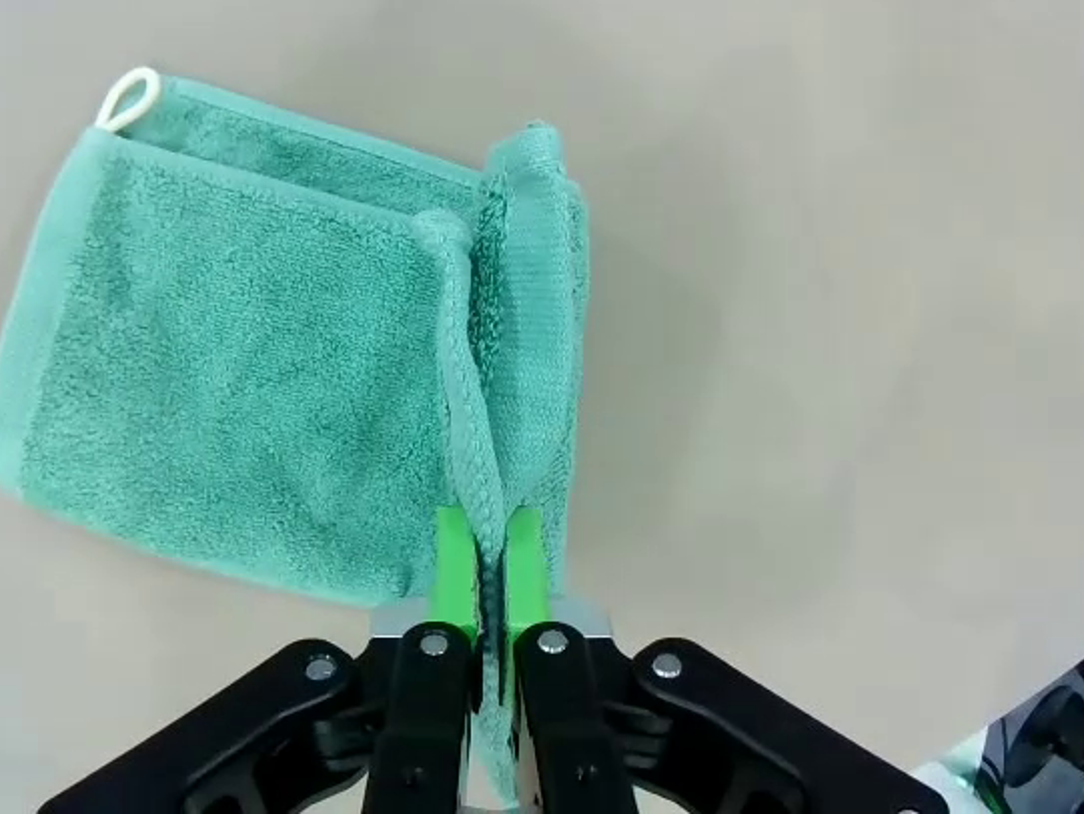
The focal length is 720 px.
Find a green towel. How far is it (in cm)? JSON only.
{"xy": [295, 331], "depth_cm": 26.6}
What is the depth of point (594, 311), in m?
0.296
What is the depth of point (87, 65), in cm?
25.4
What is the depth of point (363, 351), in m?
0.271
